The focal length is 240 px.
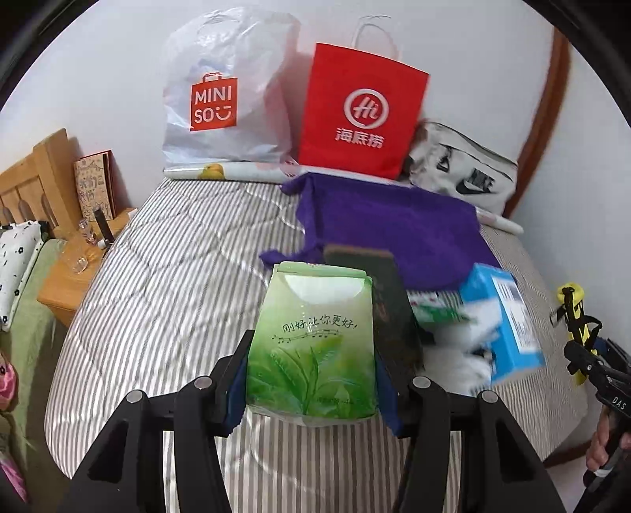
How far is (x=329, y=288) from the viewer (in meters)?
0.12

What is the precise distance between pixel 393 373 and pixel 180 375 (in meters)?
0.19

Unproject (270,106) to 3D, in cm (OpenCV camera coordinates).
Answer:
(-7.0, -28.4, 33.6)

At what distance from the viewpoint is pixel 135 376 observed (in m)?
0.17

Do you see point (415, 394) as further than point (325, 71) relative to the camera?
No

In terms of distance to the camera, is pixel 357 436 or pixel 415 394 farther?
pixel 357 436

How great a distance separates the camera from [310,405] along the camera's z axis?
86 millimetres

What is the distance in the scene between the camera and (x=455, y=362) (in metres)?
0.18

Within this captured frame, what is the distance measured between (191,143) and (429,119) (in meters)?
0.49

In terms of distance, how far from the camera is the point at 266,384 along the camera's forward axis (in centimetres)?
9.0

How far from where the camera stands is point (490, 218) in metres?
0.47

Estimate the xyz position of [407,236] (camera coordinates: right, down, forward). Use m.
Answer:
(0.157, -0.063, 0.374)

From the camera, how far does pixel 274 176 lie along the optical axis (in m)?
0.40

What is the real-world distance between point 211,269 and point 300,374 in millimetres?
222

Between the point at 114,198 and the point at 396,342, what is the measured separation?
0.81 m

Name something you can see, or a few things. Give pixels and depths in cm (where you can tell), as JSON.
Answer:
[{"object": "striped bed", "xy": [165, 284], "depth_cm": 24.9}, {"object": "white Miniso bag", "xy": [221, 98], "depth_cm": 29.6}, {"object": "blue tissue box", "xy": [508, 320], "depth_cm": 21.7}, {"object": "wooden nightstand", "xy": [75, 268]}, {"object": "green tissue pack", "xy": [311, 343], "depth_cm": 9.9}]

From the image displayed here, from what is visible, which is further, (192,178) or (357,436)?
(192,178)

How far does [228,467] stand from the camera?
0.471 feet
